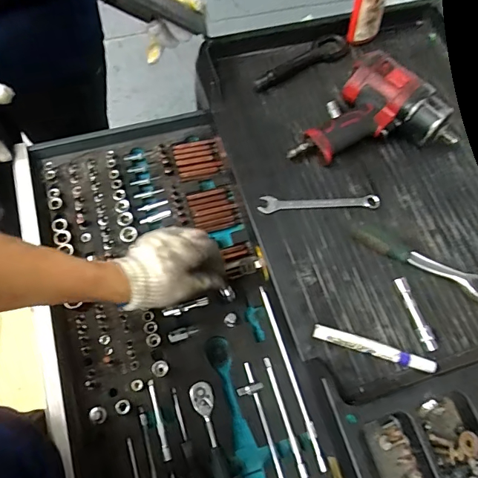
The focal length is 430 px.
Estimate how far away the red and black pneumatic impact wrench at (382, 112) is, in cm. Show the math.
Edges: (286, 154), (449, 127)
Real size parallel to the image plane ≈ 23.6 cm
Size in the image = √((449 − 286)² + (154 − 127)²) = 165 px
Distance = focal length × real size / size in the image = 430 × 23.6 / 165 = 61.5 cm
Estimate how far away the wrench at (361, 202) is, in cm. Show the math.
Edges: (258, 205), (380, 203)
Real size parallel to the image plane ≈ 16.7 cm
Size in the image = √((380 − 258)² + (205 − 203)²) = 122 px
Distance = focal length × real size / size in the image = 430 × 16.7 / 122 = 58.9 cm
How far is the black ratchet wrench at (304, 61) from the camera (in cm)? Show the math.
Edges: (254, 82), (346, 42)
Real size parallel to the image plane ≈ 16.1 cm
Size in the image = √((346 − 254)² + (82 − 42)²) = 100 px
Distance = focal length × real size / size in the image = 430 × 16.1 / 100 = 69.2 cm
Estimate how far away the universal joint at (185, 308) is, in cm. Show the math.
Edges: (163, 315), (209, 300)
Real size parallel to the image plane ≈ 7.0 cm
Size in the image = √((209 − 163)² + (315 − 300)²) = 48 px
Distance = focal length × real size / size in the image = 430 × 7.0 / 48 = 62.7 cm
